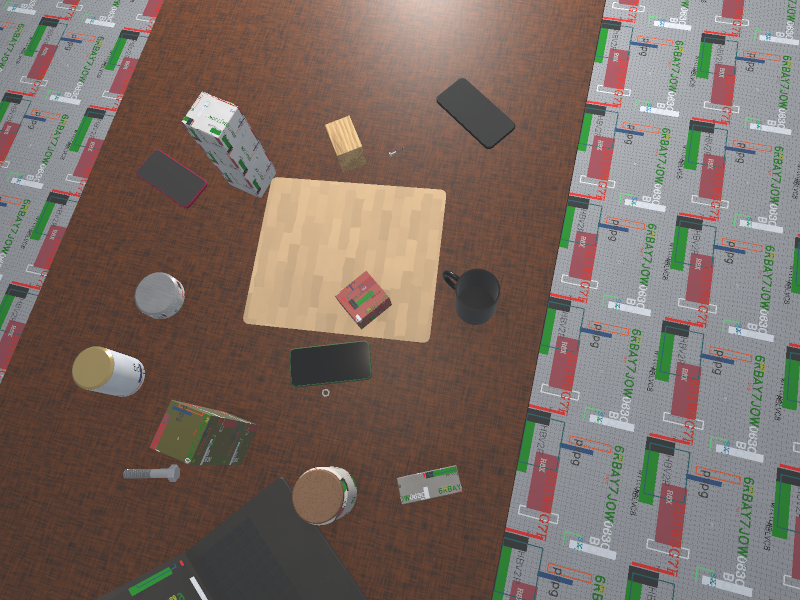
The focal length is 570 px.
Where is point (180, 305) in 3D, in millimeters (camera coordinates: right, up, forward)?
(-417, -10, 1089)

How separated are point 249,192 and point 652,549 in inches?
56.08

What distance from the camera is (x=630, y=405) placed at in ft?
5.590

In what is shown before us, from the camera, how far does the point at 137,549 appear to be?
98.2 centimetres

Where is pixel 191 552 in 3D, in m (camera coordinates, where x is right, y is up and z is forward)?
(-0.350, -0.423, 0.962)

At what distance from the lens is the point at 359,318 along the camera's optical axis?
100.8 centimetres

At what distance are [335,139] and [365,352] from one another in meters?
0.411

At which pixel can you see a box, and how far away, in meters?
(230,143), 0.974 meters

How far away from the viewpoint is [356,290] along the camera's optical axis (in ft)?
3.356

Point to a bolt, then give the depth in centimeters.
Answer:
(154, 473), 99.5 centimeters

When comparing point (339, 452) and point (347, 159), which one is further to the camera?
point (347, 159)

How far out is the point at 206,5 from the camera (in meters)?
1.295

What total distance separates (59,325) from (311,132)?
0.622 metres

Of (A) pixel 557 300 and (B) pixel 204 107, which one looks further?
(A) pixel 557 300

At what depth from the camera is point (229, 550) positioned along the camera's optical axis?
0.957 m

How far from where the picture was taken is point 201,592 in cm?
93.2

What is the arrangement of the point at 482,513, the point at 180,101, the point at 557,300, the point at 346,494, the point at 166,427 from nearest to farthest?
the point at 166,427 → the point at 346,494 → the point at 482,513 → the point at 180,101 → the point at 557,300

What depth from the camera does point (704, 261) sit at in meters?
1.804

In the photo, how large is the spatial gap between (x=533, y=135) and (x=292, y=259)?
1.750 ft
